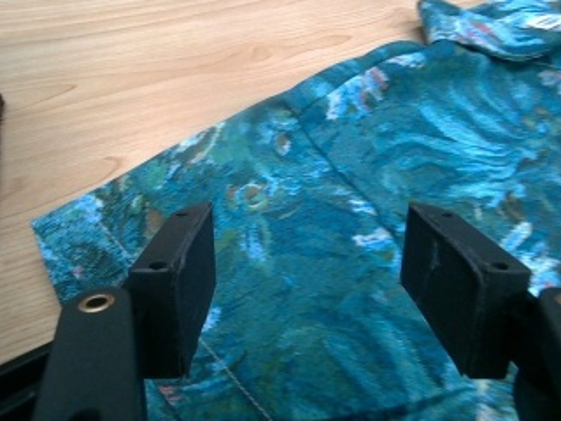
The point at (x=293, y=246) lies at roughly 0.144 meters from the camera.
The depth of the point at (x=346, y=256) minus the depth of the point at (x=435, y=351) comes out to 0.021 meters.
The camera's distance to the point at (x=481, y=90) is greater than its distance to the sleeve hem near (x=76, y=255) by 0.059 meters.
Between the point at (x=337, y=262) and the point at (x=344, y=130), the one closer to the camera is the point at (x=337, y=262).
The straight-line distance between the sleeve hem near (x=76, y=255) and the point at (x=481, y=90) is 0.199 meters.
